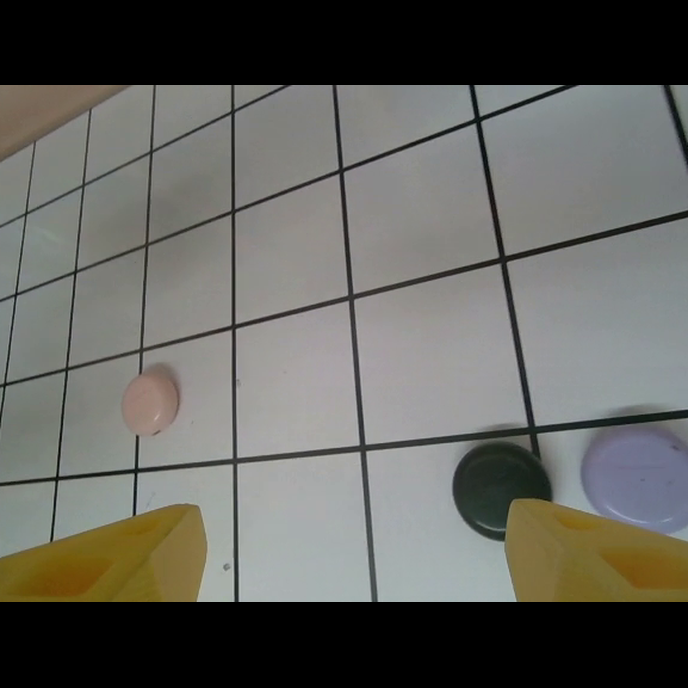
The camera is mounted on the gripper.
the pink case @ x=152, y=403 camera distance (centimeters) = 36.0
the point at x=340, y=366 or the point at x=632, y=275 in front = point at x=632, y=275
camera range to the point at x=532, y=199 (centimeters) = 27.9
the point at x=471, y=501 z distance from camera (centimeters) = 24.0
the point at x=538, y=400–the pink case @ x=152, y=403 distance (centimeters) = 27.5
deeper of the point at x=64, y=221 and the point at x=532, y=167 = point at x=64, y=221
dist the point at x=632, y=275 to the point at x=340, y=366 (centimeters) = 17.5
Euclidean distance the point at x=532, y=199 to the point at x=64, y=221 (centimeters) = 46.7
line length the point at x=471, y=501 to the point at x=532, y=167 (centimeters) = 19.7
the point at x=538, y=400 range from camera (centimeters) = 25.2
